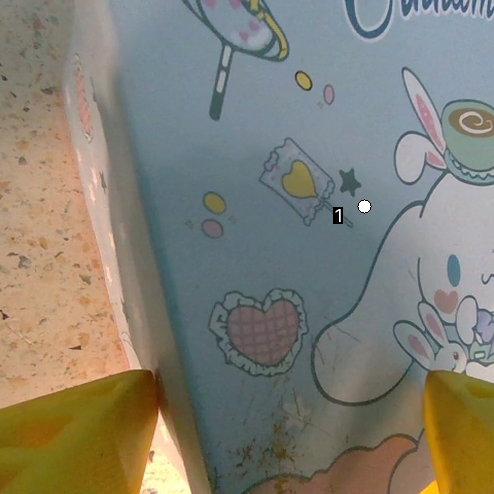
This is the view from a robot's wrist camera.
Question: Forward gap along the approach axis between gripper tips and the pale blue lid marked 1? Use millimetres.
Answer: 11 mm

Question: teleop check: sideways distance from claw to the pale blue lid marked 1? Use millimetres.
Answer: 16 mm right

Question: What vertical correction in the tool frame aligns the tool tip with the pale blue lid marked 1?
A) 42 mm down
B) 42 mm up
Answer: B) 42 mm up

